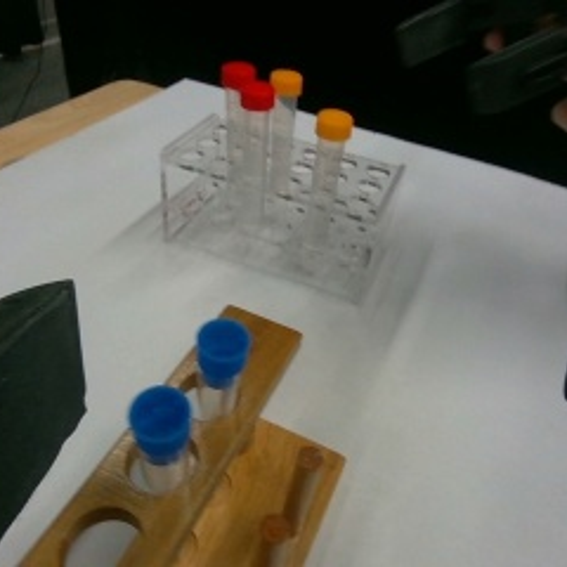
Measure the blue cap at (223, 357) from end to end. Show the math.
Actual span ~ 2.1 cm
Edges: (223, 320), (223, 388)
Apparent span = 388 - 320 = 68 px
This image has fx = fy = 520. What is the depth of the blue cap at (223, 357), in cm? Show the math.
Depth = focal length * actual span / apparent span = 520 * 2.1 / 68 = 16.1 cm
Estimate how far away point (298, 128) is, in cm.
56.3
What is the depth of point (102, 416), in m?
0.270
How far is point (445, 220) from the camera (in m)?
0.449
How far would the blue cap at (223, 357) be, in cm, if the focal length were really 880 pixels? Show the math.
Depth = focal length * actual span / apparent span = 880 * 2.1 / 68 = 27.2 cm
